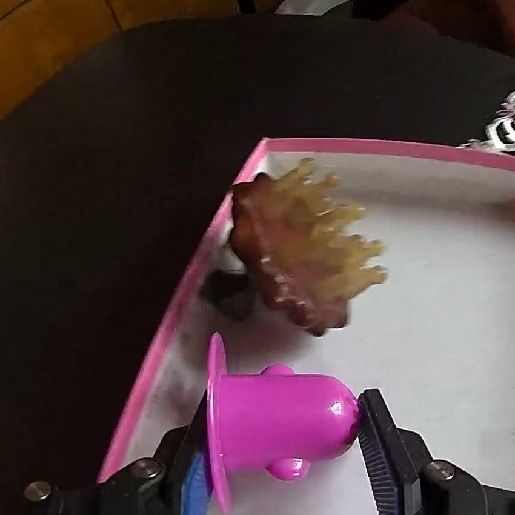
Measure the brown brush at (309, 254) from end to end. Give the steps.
Physical span: about 6.0 cm
Opposite edges: (261, 173), (348, 319)
Span in pixels = sqrt((348 - 261)^2 + (319 - 173)^2) = 170 px
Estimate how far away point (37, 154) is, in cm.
31.0
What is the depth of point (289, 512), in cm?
11.9
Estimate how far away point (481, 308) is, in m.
0.141
